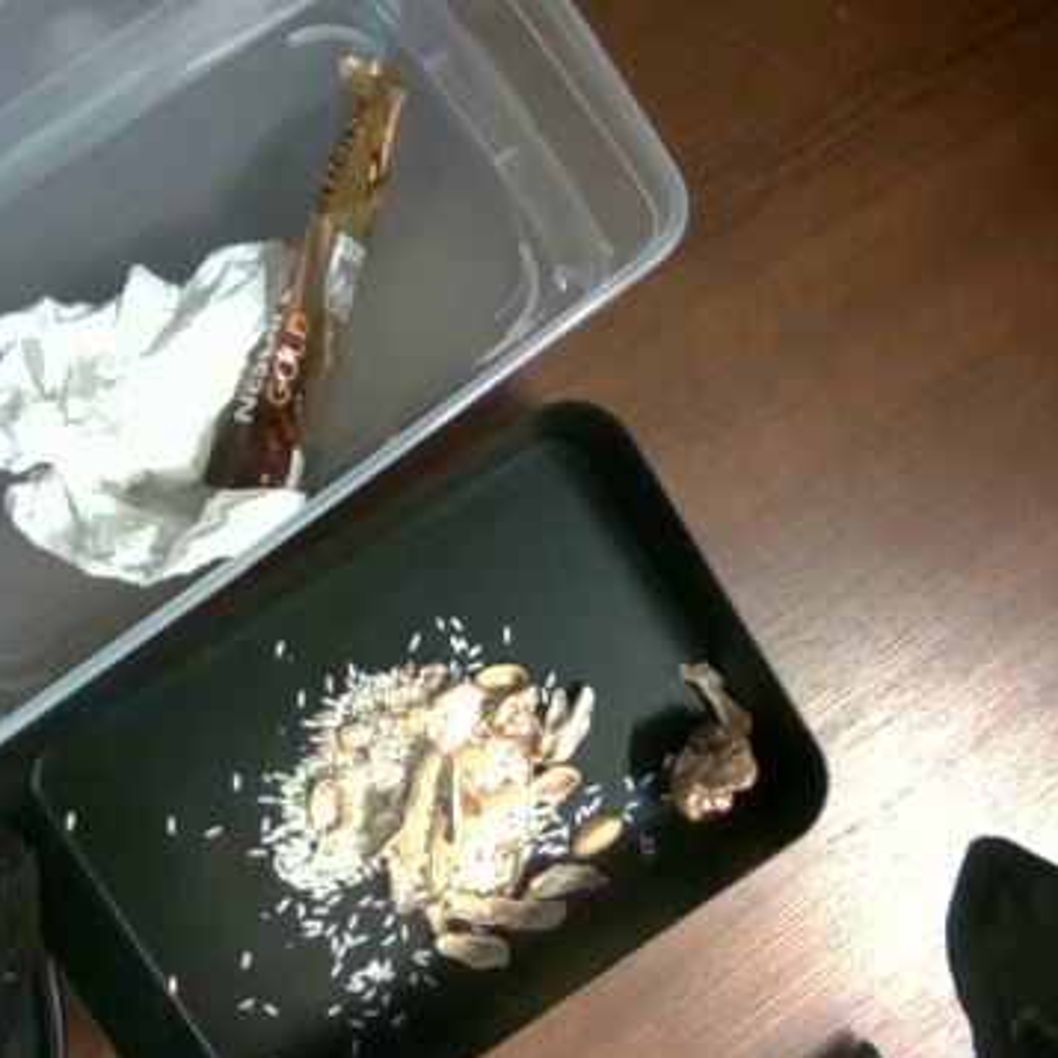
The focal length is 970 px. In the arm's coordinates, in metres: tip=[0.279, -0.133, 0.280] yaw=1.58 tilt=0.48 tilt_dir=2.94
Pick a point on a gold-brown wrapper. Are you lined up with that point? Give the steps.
Gold-brown wrapper: pixel (274, 413)
Spot straight below the gripper: (411, 650)
Offset right in the picture ~ -0.050 m
Offset up in the picture ~ 0.085 m
Picture right, in the arm's axes = (cos(yaw), sin(yaw)) = (cos(1.58), sin(1.58)) = (-0.009, 1.000)
Picture up, in the arm's axes = (-sin(yaw), cos(yaw)) = (-1.000, -0.009)
Move = offset right * picture right + offset up * picture up = -0.050 * (-0.009, 1.000) + 0.085 * (-1.000, -0.009) = (-0.085, -0.051) m
Target = tip + move = (0.279, -0.133) + (-0.085, -0.051) = (0.194, -0.184) m
Distance to move = sqrt((-0.085)**2 + (-0.051)**2) = 0.099 m
Lined up (within 0.02 m)? 0.099 >= 0.02, so no
